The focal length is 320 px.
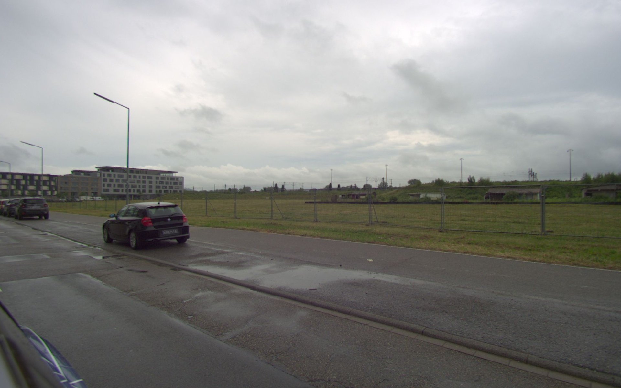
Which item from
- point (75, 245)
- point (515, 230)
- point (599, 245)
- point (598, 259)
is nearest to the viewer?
point (598, 259)

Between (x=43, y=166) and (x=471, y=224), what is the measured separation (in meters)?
53.0

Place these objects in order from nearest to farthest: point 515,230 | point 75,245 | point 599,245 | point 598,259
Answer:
point 598,259 → point 599,245 → point 75,245 → point 515,230

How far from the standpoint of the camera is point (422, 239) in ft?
36.7

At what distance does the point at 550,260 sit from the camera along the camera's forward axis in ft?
24.9

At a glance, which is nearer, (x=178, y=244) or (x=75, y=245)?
(x=178, y=244)

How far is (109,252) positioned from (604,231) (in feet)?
61.0

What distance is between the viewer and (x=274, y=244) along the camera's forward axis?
1072 cm

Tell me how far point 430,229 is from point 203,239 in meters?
9.77

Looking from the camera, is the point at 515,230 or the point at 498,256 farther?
the point at 515,230

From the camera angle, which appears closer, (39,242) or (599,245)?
(599,245)

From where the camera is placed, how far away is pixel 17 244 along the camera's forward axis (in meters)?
11.6

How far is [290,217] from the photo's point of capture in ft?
80.7

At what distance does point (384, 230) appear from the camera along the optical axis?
43.4 feet

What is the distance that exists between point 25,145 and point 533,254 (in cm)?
5591

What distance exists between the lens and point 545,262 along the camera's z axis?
728 centimetres

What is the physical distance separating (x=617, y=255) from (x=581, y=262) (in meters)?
1.68

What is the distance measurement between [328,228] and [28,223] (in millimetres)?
21748

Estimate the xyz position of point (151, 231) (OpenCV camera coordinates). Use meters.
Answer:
(-4.71, 1.16, 9.84)

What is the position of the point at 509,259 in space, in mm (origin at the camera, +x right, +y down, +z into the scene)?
(4883, 1554, 7728)

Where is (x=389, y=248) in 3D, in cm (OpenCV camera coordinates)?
(249, 161, 961)

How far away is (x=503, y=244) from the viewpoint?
988 cm

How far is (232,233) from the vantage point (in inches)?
544
